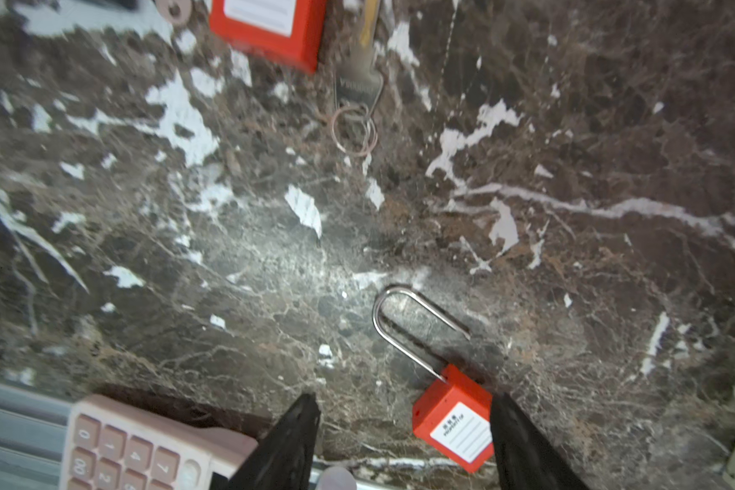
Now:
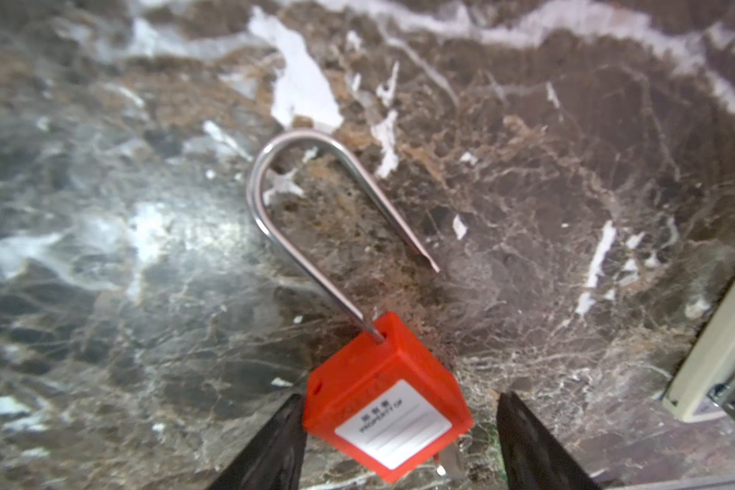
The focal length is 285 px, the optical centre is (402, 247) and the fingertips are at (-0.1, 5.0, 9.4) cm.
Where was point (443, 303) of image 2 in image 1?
[551, 344]
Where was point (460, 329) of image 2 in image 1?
[559, 364]
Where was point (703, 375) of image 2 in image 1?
out of view
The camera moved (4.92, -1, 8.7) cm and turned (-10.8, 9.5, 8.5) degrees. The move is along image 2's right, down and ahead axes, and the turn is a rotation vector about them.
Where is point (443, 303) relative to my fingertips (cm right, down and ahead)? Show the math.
Match in image 1: (551, 344)
Lens distortion: small
Corrected for the turn = (551, 344) rotated by (10.8, -9.5, -8.5) degrees = (498, 266)
Disparity in x = 498 − 443 = 55 px
Pixels from centre = 498 − 402 = 96 px
Depth = (focal length × move right − pixels from centre × move ahead) / disparity = (285 × 4.92 − 96 × 8.7) / 55 = (1402.2 − 835.2) / 55 = 567 / 55 = 10.3 cm
Right of the camera = (x − centre x) × depth / focal length = (443 − 402) × 10.3 / 285 = 1.5 cm
Down from the camera = (y − centre y) × depth / focal length = (303 − 247) × 10.3 / 285 = 2.0 cm
From the fingertips = (right, down, depth) − fingertips = (1.5, 2.0, 10.3) − (-0.1, 5.0, 9.4) = (1.6, -3.0, 0.9) cm
Between the fingers? no
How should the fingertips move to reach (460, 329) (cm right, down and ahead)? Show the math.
Match in image 1: (559, 364)
Lens distortion: small, but non-square pixels can throw off triangulation
Depth ≈ 10.9 cm
Right of the camera = (x − centre x) × depth / focal length = (460 − 402) × 10.9 / 285 = 2.2 cm
Down from the camera = (y − centre y) × depth / focal length = (329 − 247) × 10.9 / 285 = 3.1 cm
From the fingertips = (right, down, depth) − fingertips = (2.2, 3.1, 10.9) − (-0.1, 5.0, 9.4) = (2.3, -1.9, 1.5) cm
Between the fingers? no
